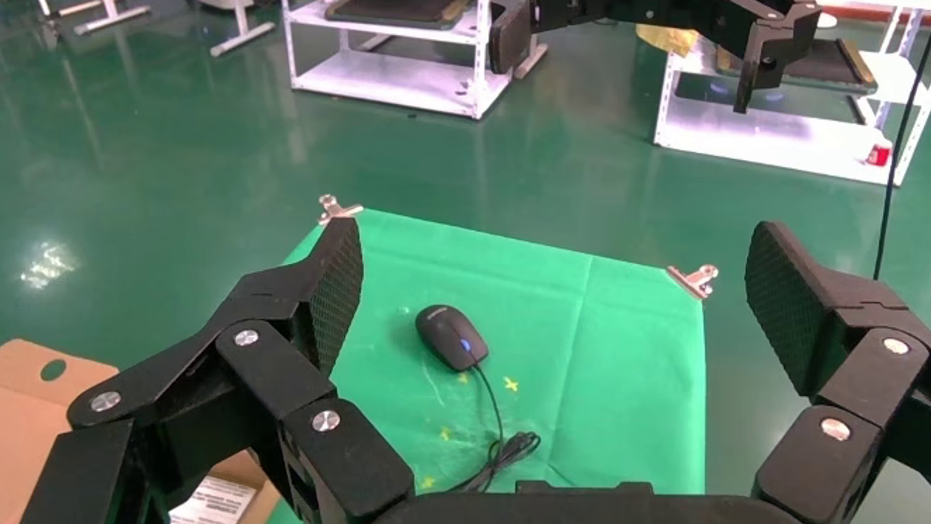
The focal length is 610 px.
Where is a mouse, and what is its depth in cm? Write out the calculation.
Pixel: (451, 337)
Endpoints: (428, 307), (472, 365)
Span in pixels = √((472 - 428)² + (365 - 307)²) = 73 px
True span ≈ 9.0 cm
Distance = focal length × true span / span in pixels = 610 × 9.0 / 73 = 75.2 cm
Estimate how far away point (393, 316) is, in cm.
78.1
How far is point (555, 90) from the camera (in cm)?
321.8
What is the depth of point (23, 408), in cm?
61.8
